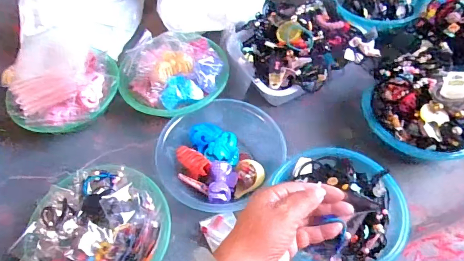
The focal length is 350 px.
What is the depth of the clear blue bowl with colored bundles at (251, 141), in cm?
69.3
